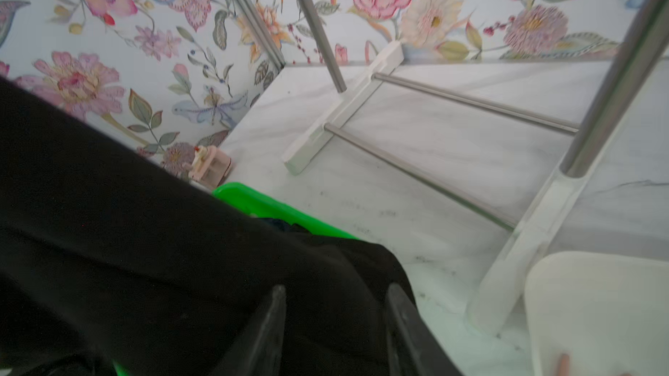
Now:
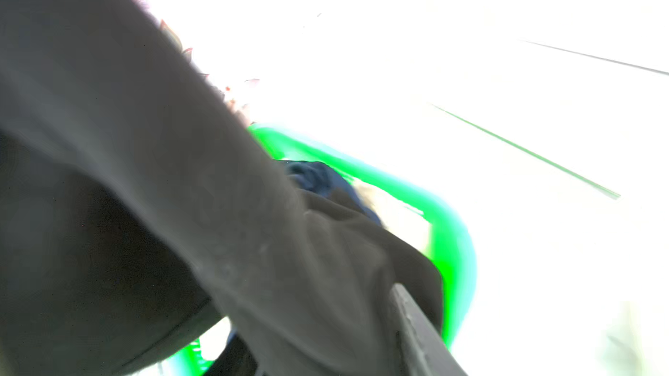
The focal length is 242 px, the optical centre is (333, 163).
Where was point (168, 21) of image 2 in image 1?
[137, 89]
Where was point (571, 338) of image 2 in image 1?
[489, 353]
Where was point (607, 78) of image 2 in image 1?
[506, 128]
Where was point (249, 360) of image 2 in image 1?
on the gripper
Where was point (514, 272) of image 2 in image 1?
[446, 301]
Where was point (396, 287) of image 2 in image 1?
on the gripper
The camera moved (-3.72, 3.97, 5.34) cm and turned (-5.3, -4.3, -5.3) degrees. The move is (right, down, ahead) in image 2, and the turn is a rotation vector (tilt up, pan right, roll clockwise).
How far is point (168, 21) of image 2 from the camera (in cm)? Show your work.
Same point in image 1: (137, 89)
Lens distortion: small, but non-square pixels can throw off triangulation
Depth ≈ 56.3 cm
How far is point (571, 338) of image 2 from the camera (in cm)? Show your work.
Same point in image 1: (489, 353)
Lens distortion: small, but non-square pixels can throw off triangulation
Depth ≈ 20.8 cm
